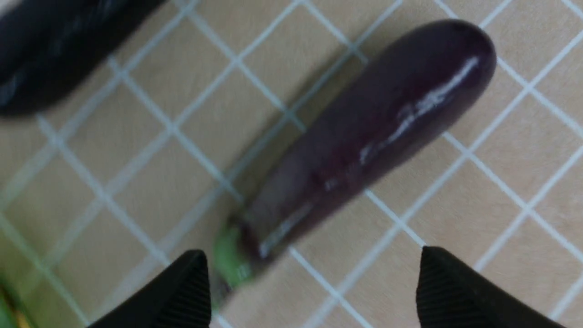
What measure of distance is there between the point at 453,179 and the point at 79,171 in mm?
199

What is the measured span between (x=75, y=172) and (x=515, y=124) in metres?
0.236

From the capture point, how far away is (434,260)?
4.11 inches

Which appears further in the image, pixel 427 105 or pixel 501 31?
pixel 501 31

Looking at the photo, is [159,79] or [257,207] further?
[159,79]

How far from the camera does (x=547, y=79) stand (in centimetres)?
22.1

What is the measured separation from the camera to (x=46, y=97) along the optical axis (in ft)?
0.676

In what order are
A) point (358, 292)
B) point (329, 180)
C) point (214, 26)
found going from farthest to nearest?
point (214, 26) > point (358, 292) > point (329, 180)

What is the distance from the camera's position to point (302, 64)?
227 mm

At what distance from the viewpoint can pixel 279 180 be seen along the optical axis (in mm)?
191

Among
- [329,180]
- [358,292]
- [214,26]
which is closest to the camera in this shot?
[329,180]

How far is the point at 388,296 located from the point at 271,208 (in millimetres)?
77

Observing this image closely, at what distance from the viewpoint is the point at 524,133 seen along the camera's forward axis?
218 mm

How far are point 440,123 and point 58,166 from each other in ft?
0.656

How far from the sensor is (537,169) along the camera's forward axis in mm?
215

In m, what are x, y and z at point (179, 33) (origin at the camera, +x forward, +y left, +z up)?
(0.232, 0.068, 0.077)

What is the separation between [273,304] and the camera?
0.691ft

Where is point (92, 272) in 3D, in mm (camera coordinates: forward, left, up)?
(217, 109, -53)

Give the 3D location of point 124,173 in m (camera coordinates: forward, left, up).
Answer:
(0.223, 0.095, -0.001)

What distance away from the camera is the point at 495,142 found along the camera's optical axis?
21.7 centimetres

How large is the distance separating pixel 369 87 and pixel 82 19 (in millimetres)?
137

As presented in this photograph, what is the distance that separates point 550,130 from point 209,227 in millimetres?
186

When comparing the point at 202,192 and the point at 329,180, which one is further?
the point at 202,192
